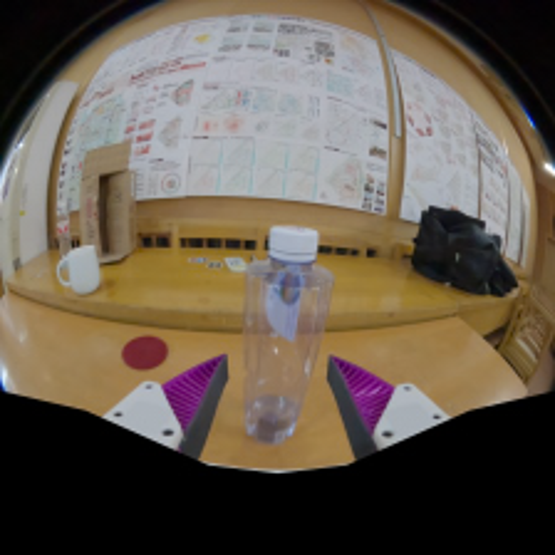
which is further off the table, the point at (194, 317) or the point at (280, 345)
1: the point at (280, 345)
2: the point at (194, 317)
1: the point at (280, 345)

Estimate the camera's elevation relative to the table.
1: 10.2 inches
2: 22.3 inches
1: 10.2 inches

